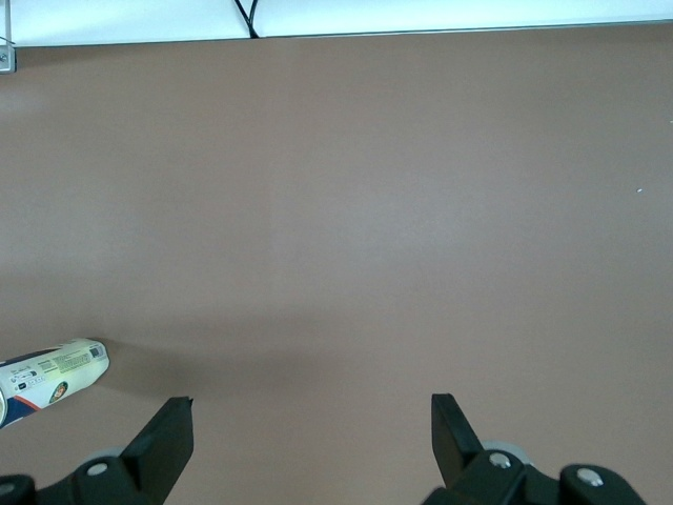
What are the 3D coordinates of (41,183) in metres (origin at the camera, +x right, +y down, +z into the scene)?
(-0.477, -0.113, 0.646)

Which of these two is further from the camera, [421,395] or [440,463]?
[421,395]

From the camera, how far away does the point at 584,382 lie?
2.071ft

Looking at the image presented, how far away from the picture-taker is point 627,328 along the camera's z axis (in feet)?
2.073

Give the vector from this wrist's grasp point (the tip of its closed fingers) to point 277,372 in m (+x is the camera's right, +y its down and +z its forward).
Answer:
(-0.086, 0.126, 0.473)

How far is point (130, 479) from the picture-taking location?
3.96 inches

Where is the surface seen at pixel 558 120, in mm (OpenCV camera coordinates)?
(348, -211, 638)

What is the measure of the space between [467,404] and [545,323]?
0.176 m

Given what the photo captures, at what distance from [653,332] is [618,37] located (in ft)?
1.541

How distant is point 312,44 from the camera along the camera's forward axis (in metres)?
0.645

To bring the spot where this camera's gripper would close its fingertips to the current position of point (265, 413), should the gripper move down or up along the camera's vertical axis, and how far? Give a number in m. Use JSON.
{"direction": "down", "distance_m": 0.191}

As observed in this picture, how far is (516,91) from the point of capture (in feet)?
2.099

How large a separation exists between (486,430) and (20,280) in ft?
2.546

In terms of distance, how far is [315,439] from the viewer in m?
0.635

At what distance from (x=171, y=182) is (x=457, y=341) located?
516mm

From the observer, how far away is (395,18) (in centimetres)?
63.5

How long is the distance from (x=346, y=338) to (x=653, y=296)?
0.486 metres

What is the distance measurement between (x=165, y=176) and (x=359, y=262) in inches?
13.24

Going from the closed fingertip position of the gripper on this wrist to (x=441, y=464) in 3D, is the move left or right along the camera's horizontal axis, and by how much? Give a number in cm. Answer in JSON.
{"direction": "right", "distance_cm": 4.5}

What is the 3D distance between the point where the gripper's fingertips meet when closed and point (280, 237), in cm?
49.1

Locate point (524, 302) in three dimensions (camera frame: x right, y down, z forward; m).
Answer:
(0.290, 0.076, 0.635)

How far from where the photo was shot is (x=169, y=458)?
5.07 inches

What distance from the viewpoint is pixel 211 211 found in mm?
642

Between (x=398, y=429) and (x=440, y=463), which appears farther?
(x=398, y=429)
